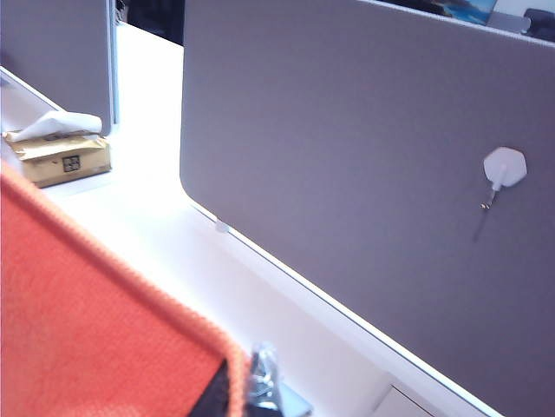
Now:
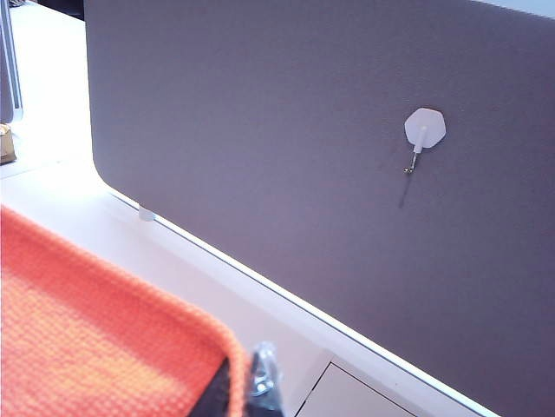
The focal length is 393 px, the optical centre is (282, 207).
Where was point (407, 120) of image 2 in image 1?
[486, 157]
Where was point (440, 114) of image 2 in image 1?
[521, 154]
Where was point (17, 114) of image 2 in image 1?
[114, 128]
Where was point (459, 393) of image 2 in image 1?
out of view
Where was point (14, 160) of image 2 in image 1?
[109, 170]
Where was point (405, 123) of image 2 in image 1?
[484, 161]
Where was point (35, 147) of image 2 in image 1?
[127, 159]
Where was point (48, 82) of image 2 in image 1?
[137, 99]
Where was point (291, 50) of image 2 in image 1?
[374, 87]
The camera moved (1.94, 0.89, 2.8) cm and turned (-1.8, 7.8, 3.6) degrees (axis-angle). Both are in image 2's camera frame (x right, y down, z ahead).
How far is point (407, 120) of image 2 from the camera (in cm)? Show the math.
Match in image 1: (486, 157)
Lens distortion: small
With the camera's turn undone = (486, 157) rotated by (1.8, -7.8, -3.6) degrees = (419, 137)
Parallax in y = 137 - 120 = 17 px
Pixels from centre = 137 - 207 = -70 px
Depth = (focal length * move down - pixels from centre * move ahead) / parallax = (393 * 0.89 - (-70) * 2.8) / 17 = (349.77 - (-196)) / 17 = 545.77 / 17 = 32.1 cm
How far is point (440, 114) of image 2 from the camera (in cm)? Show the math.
Match in image 1: (521, 154)
Lens distortion: small
With the camera's turn undone = (521, 154) rotated by (1.8, -7.8, -3.6) degrees = (450, 133)
Parallax in y = 133 - 114 = 19 px
Pixels from centre = 133 - 207 = -74 px
Depth = (focal length * move down - pixels from centre * move ahead) / parallax = (393 * 0.89 - (-74) * 2.8) / 19 = (349.77 - (-207.2)) / 19 = 556.97 / 19 = 29.3 cm
